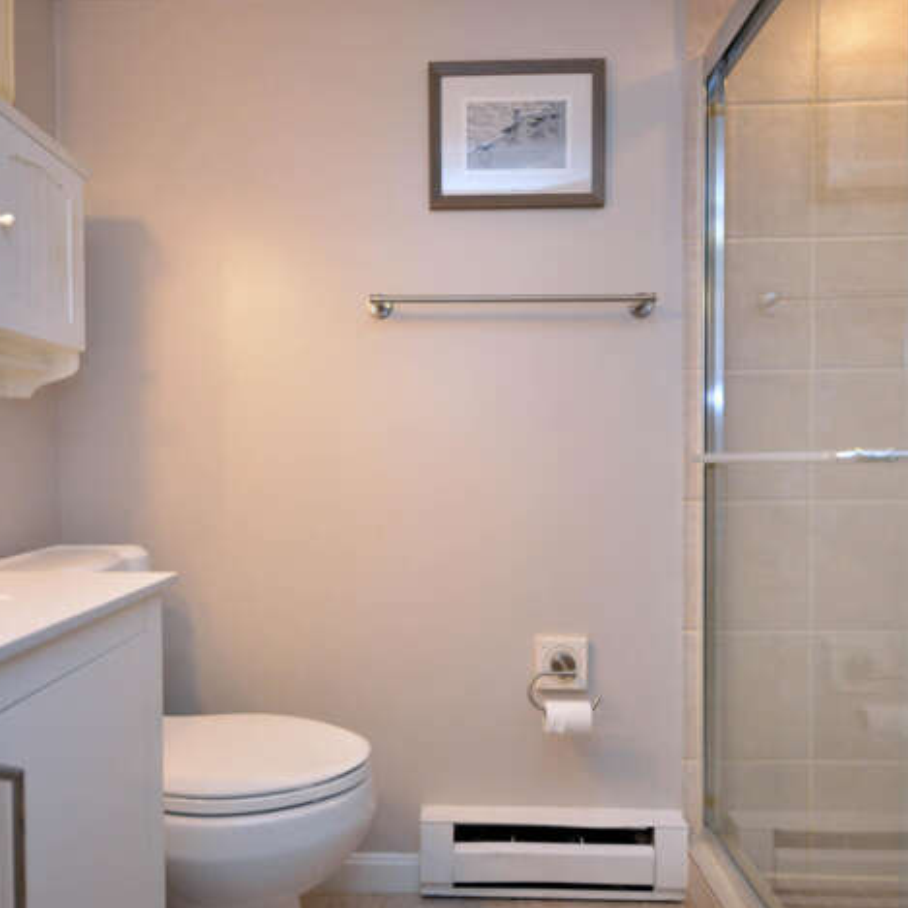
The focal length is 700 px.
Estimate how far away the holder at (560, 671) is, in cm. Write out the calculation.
Edges: (551, 658), (595, 711)
True span ≈ 15.9 cm
Span in the image = √((595 − 551)² + (711 − 658)²) = 69 px
Depth = focal length × true span ÷ span in the image = 700 × 15.9 ÷ 69 = 161.3 cm
